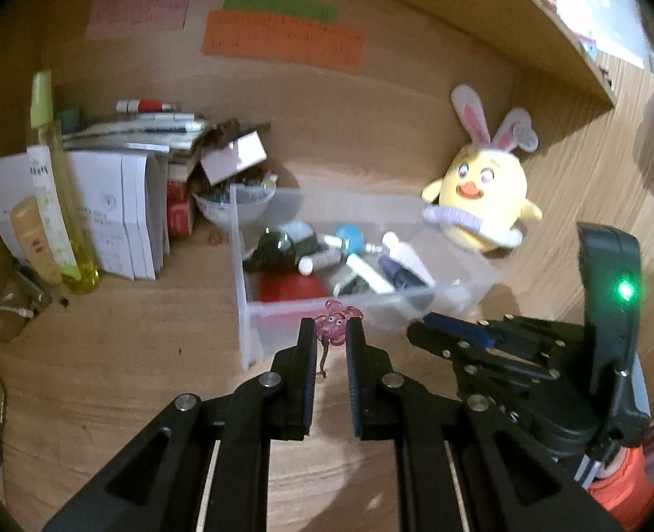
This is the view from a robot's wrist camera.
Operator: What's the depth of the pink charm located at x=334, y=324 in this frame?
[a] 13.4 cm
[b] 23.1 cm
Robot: a
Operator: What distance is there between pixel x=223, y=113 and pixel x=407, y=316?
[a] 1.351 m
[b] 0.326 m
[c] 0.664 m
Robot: b
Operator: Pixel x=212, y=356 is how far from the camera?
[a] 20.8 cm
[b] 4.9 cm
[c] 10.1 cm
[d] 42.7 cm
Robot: a
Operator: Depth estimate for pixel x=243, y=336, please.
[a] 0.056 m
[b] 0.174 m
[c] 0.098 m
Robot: b
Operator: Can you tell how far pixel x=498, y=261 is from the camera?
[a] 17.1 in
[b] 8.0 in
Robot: a
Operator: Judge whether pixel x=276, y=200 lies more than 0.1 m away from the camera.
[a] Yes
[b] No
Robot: a
